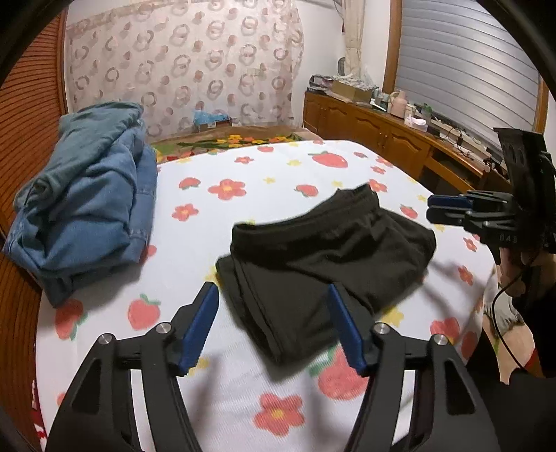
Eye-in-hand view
Depth estimate for the black pants at (323,257), please.
a: 2.1 cm b: 17.5 cm c: 4.3 cm d: 8.6 cm
Answer: b
Depth estimate for point (335,270), please.
a: 17.0 cm b: 31.7 cm c: 110.8 cm d: 59.3 cm
Answer: a
Depth estimate for point (116,335), please.
a: 21.2 cm b: 35.9 cm c: 7.4 cm d: 12.6 cm
Answer: d
Depth estimate for point (182,336), please.
a: 3.6 cm b: 7.0 cm
Answer: b
Depth estimate for point (424,248), please.
a: 18.2 cm b: 10.2 cm c: 32.3 cm
Answer: a
Depth estimate for point (280,174), please.
a: 48.2 cm b: 32.5 cm
Answer: b
How far is point (332,342) from me, looking through this camera?
a: 5.4 cm b: 22.8 cm c: 8.8 cm d: 14.2 cm
Answer: d
Point (388,344): less than 3 cm from camera?
a: No b: Yes
Answer: a
